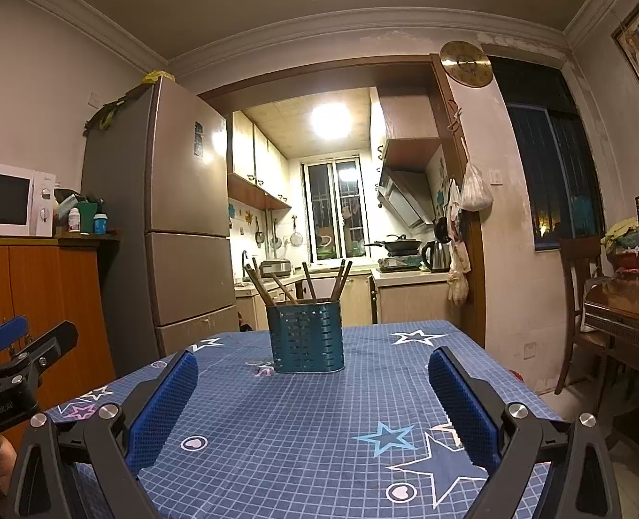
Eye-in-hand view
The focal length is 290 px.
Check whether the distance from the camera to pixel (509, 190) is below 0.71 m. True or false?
False
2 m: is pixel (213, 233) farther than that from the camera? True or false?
False
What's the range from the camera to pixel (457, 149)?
It's about 1.37 m away.
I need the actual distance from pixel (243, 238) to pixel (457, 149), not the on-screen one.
The distance is about 2.32 m.
